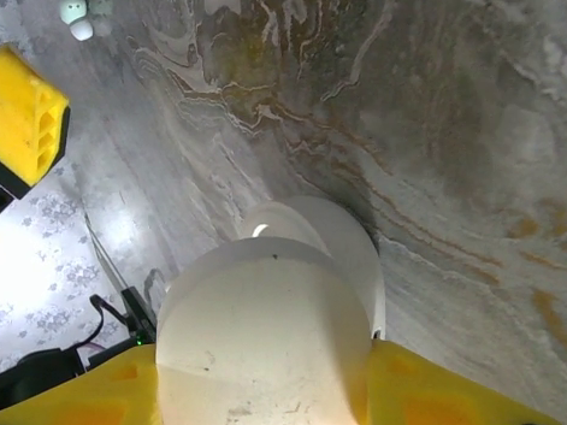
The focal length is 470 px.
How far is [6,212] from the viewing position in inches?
24.96

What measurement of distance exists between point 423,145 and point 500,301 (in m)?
0.030

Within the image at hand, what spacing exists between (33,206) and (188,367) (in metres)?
0.666

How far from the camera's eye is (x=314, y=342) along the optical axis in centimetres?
8.0

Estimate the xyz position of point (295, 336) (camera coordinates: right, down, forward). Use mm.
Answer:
(2, 21, 79)

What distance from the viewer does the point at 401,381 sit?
0.078 m

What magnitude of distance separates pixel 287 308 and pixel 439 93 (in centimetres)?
4.3

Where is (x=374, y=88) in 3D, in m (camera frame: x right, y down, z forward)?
(0.017, -0.023, 0.089)

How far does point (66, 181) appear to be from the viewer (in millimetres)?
661

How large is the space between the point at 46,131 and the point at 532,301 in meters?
0.182

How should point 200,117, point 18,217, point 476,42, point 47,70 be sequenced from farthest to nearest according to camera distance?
point 18,217 > point 47,70 > point 200,117 > point 476,42

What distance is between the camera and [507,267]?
79mm

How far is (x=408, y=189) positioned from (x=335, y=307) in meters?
0.028

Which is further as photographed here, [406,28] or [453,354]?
[453,354]

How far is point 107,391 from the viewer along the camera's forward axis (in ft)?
0.240

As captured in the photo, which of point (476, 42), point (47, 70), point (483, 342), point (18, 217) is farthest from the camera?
point (18, 217)

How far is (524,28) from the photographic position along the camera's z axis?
6.2cm

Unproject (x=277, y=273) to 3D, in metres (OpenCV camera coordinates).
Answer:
(-0.001, 0.010, 0.078)

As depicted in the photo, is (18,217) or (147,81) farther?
(18,217)

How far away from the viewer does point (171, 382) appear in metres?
0.080

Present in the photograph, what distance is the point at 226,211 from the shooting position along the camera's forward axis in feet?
0.584

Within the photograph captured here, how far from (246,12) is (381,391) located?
0.092 m

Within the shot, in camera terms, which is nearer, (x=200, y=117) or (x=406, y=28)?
(x=406, y=28)
